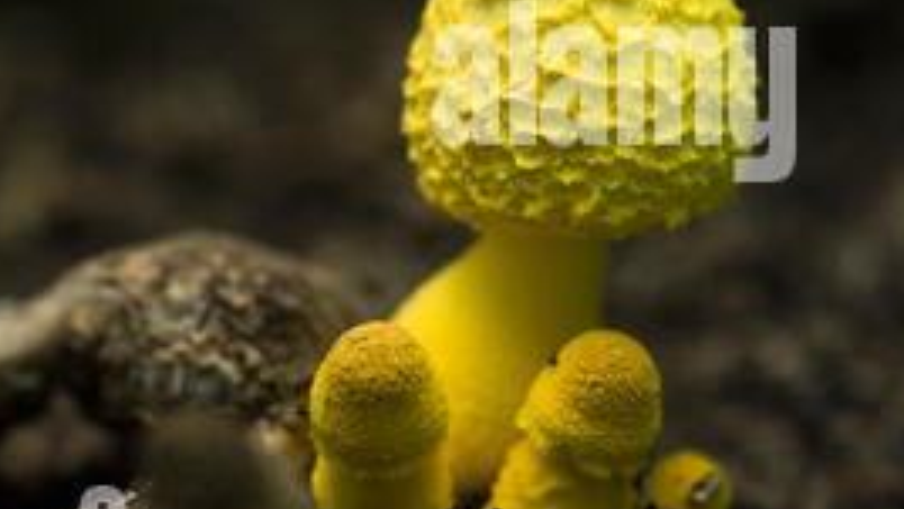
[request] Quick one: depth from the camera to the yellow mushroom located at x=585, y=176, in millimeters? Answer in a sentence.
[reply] The distance between the lens and the yellow mushroom located at x=585, y=176 is 150 mm.
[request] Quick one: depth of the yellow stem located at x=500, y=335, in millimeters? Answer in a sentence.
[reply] The distance between the lens and the yellow stem located at x=500, y=335 is 164 mm.
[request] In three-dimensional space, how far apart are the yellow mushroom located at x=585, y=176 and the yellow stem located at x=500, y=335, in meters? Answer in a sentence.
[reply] The yellow stem located at x=500, y=335 lies at a distance from the yellow mushroom located at x=585, y=176 of about 0.020 m.
